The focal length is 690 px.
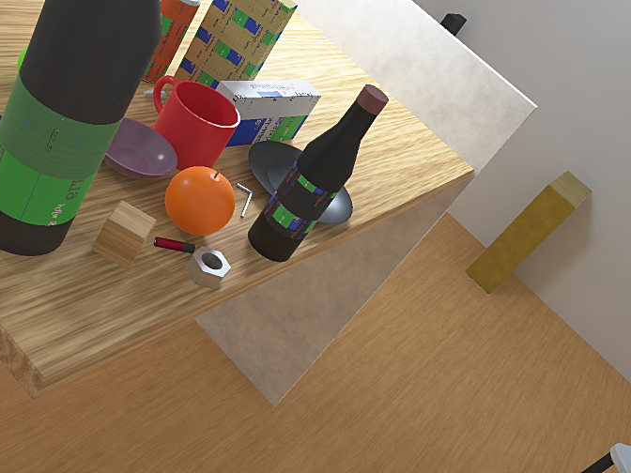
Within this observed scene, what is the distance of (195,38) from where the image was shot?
3.176 feet

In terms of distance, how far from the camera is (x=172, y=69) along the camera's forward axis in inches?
40.64

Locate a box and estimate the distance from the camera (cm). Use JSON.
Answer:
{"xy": [234, 40], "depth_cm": 95.3}

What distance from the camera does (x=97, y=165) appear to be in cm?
59.5

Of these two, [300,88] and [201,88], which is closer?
[201,88]

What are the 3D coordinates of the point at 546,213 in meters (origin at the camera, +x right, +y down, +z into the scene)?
(0.936, -0.093, 2.834)

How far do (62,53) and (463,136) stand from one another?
105.1 centimetres

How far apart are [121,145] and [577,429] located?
2339mm

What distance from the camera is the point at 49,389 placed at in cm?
56.5

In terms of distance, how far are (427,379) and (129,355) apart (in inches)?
41.74

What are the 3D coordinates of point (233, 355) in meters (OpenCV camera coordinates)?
(-0.226, 0.326, 1.901)

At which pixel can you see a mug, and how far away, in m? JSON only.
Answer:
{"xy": [190, 129], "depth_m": 0.819}

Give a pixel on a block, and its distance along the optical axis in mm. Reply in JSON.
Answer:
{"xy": [124, 235], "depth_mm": 656}

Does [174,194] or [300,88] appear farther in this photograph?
[300,88]

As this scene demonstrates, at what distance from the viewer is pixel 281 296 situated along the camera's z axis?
176.9 centimetres

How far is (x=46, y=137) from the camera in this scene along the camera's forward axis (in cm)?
54.4

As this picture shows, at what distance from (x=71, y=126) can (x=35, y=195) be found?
0.255 ft

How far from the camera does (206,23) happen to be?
95.4 cm

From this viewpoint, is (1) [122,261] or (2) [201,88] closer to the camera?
(1) [122,261]

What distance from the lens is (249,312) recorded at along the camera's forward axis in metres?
1.836
